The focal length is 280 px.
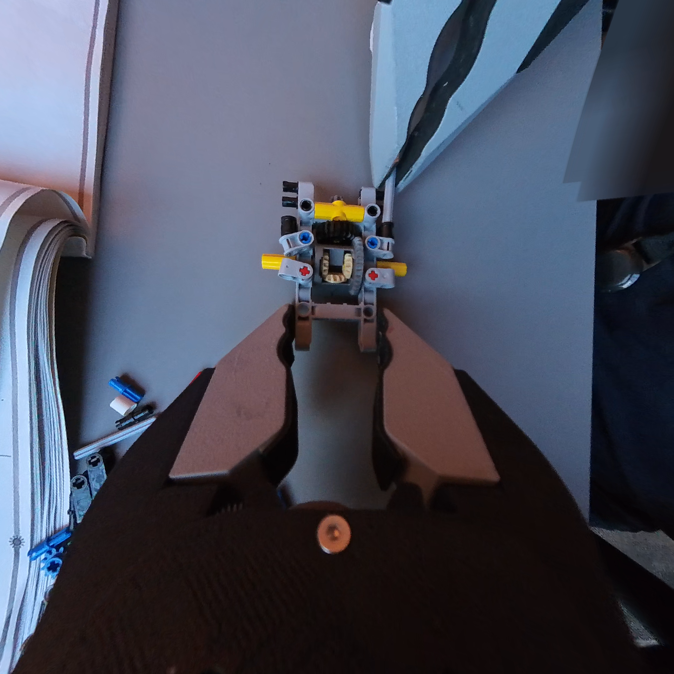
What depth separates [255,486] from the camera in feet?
0.200

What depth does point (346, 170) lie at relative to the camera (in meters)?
0.164

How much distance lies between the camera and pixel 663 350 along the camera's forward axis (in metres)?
0.173

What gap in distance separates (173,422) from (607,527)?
16.04 inches

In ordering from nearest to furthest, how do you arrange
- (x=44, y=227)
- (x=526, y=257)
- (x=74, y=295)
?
(x=44, y=227) → (x=74, y=295) → (x=526, y=257)

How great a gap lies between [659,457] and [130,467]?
30.1cm

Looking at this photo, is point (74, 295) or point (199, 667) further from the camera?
point (74, 295)

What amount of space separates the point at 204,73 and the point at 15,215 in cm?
12.2

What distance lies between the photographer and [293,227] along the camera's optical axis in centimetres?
13.6

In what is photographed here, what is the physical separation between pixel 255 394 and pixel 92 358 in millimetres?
114

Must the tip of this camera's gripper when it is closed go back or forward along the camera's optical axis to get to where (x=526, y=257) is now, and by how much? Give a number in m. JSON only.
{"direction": "forward", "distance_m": 0.020}

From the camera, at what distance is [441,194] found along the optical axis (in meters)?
0.169

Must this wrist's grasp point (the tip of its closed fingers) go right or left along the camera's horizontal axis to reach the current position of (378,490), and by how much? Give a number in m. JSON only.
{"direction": "right", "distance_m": 0.023}

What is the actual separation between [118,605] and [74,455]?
136 mm

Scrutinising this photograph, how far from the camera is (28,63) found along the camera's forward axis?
5.63 inches

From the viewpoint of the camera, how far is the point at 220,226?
0.154m

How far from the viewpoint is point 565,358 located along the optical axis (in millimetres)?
170

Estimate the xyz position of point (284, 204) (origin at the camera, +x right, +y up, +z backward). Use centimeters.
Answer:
(-2.6, 6.7, -14.3)

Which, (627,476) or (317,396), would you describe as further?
(627,476)

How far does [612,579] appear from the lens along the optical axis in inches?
11.69

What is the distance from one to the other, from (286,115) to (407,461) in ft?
0.618

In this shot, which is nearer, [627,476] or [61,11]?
[61,11]

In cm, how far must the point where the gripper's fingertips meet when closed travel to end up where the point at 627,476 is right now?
26.1

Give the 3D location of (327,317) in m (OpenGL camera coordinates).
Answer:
(-0.005, 0.010, -0.137)

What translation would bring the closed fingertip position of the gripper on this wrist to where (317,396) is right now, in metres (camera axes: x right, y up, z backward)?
(-0.010, -0.047, 0.000)

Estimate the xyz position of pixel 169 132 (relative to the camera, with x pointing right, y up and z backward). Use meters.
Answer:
(-0.091, 0.111, -0.154)

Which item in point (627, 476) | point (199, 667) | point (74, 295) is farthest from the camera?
point (627, 476)
